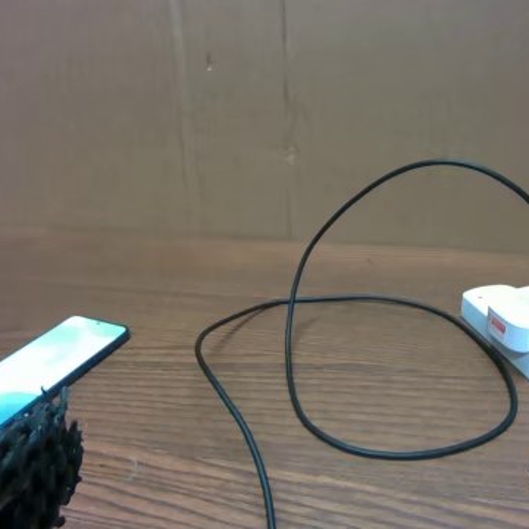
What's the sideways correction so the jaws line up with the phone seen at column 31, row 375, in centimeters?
Close to 24 centimeters to the left.
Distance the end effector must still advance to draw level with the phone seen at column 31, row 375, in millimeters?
244 millimeters.
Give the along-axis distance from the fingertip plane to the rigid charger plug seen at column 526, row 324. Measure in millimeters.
It's 242 millimeters.
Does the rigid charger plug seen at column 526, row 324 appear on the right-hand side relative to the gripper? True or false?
true
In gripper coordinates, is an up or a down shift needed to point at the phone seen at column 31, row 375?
For pointing at the phone seen at column 31, row 375, the required vertical shift in the end effector's frame is down.
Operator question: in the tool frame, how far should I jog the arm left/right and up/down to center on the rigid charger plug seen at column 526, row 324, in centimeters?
Go 16 centimeters to the right and 12 centimeters down.
